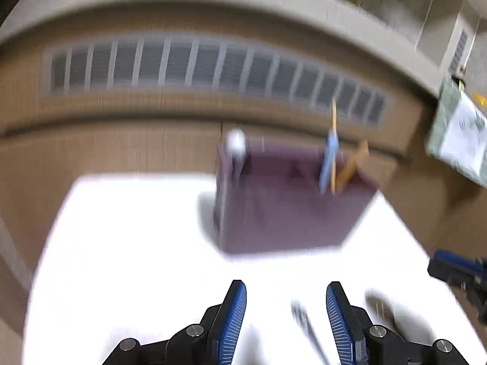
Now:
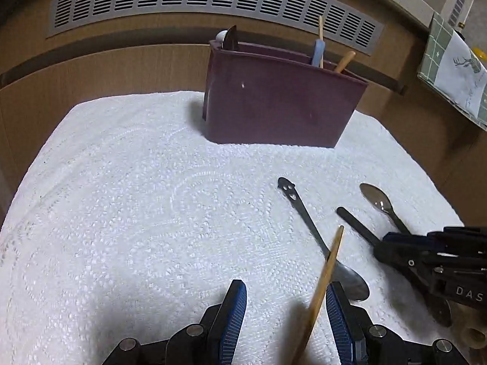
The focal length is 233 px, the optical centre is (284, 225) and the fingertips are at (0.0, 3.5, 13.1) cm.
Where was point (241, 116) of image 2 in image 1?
[255, 227]
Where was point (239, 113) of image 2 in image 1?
[252, 225]
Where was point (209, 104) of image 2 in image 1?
[224, 219]
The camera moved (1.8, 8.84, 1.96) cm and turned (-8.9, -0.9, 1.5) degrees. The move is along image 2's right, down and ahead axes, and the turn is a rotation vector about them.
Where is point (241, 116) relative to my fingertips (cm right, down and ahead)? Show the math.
In image 1: (255, 227)
Lens distortion: too large to triangulate
Depth by eye ≈ 22.3 cm
Right of the camera ≈ -4.5 cm
Down from the camera ≈ -11.5 cm
Offset = (right, down, depth) - fingertips = (-4.5, -11.5, 22.3) - (0.0, 3.5, 13.1) = (-4.5, -15.0, 9.2) cm
Between the fingers? no
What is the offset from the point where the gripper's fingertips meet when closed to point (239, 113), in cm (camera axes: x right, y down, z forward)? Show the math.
In image 1: (252, 225)
Lens distortion: too large to triangulate
Depth by eye ≈ 21.9 cm
Right of the camera ≈ -4.7 cm
Down from the camera ≈ -11.7 cm
Offset = (right, down, depth) - fingertips = (-4.7, -11.7, 21.9) - (0.0, 3.5, 13.1) = (-4.7, -15.2, 8.8) cm
Between the fingers? no
